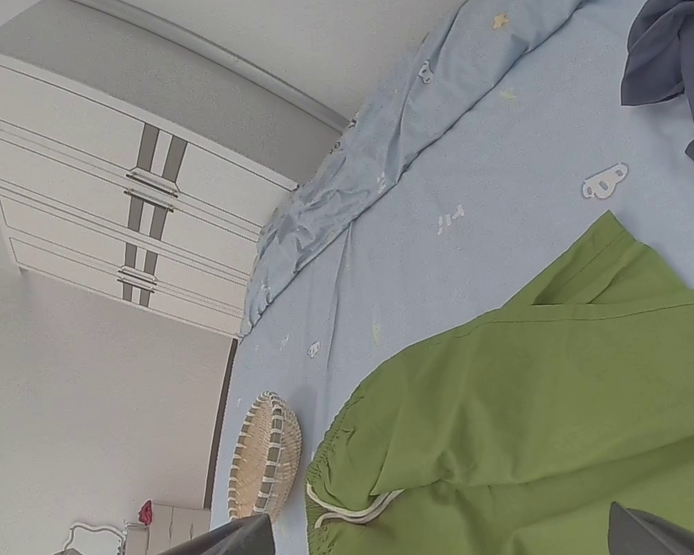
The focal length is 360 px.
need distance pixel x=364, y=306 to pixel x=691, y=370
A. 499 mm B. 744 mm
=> A
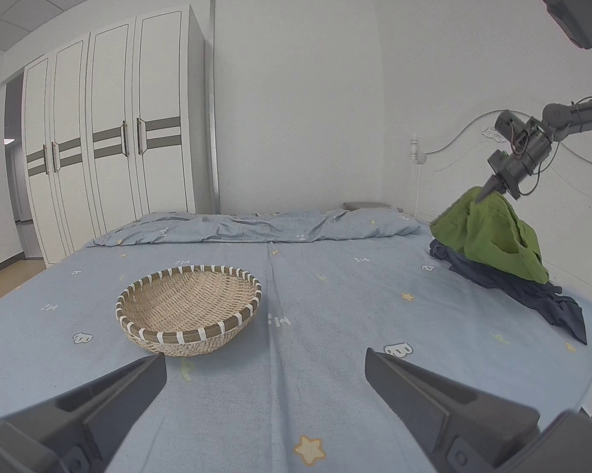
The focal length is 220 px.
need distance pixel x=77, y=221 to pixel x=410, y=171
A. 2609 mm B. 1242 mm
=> A
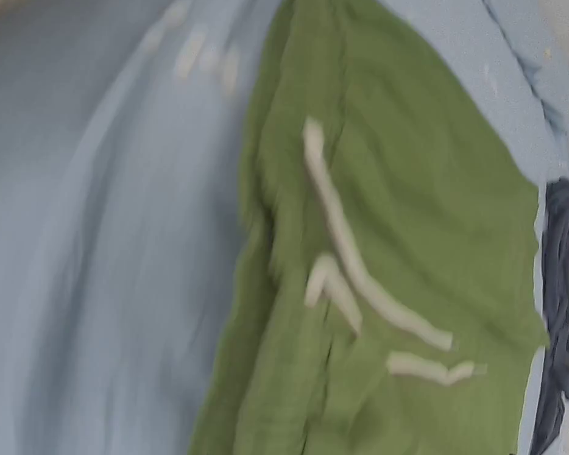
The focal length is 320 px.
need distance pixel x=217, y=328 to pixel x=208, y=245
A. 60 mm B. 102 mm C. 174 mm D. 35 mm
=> D
